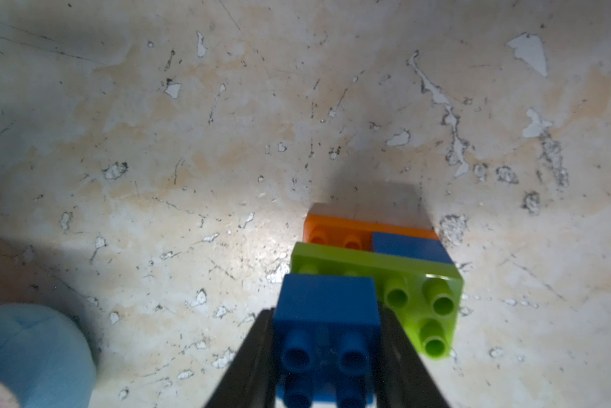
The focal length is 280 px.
Input: Pushing the lime green brick located at [419, 286] away from the blue brick located at [326, 312]: left or right, camera view?
Output: right
Input: If someone meant to list the blue brick located at [326, 312] and the lime green brick located at [419, 286] from right to left but mistakenly went left to right, which would they name first, the lime green brick located at [419, 286] or the blue brick located at [326, 312]?
Output: the blue brick
